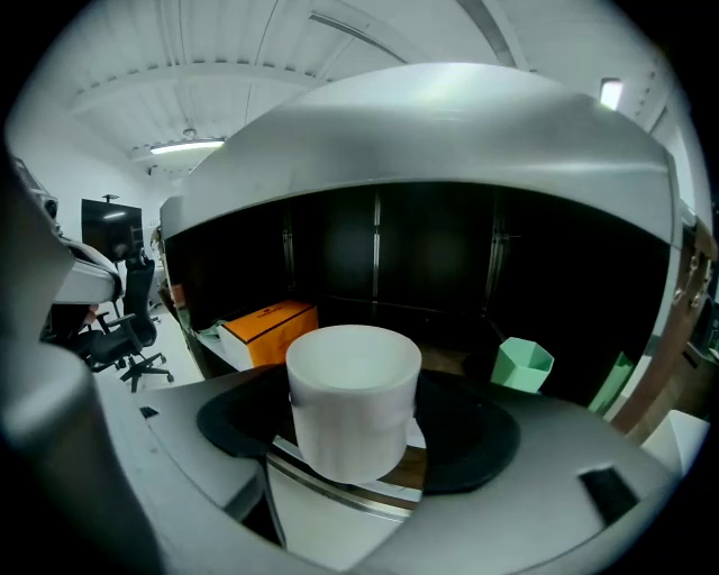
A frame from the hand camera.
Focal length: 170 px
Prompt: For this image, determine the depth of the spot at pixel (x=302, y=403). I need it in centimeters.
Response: About 6.9 cm

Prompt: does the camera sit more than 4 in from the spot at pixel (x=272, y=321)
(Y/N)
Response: Y

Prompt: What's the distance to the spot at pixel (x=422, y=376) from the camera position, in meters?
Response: About 0.078 m

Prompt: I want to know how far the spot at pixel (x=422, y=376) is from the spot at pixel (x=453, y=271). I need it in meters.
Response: About 0.470 m

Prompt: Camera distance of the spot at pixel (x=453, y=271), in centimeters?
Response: About 46.5 cm

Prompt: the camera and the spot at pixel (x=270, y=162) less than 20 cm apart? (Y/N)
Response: Y

